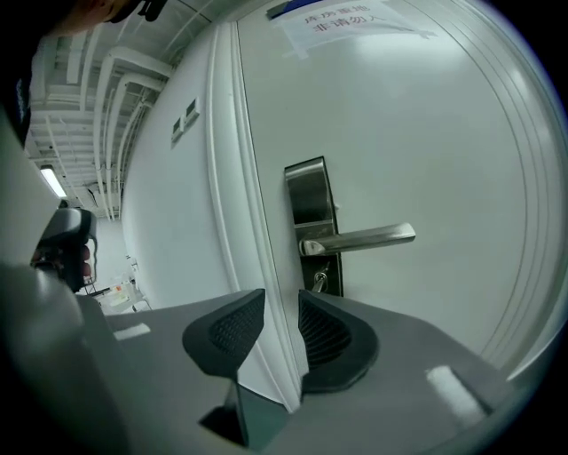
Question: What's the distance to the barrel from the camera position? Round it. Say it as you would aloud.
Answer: Barrel not visible

